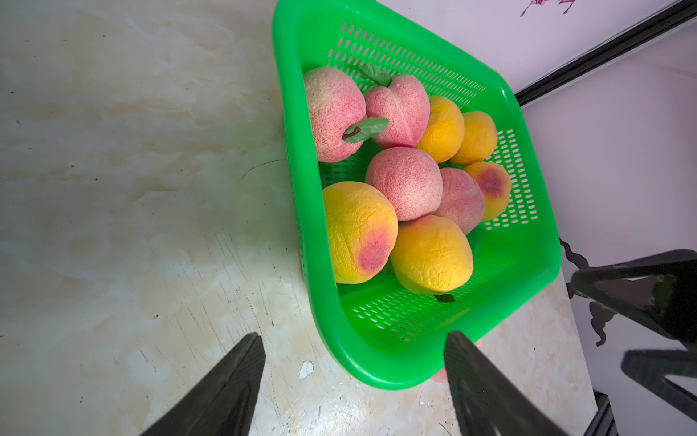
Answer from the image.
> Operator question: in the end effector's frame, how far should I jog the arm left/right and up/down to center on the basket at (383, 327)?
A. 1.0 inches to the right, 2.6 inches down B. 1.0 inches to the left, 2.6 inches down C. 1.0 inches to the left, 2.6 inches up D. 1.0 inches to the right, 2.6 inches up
A
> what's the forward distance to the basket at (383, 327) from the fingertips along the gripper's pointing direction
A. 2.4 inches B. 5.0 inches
A
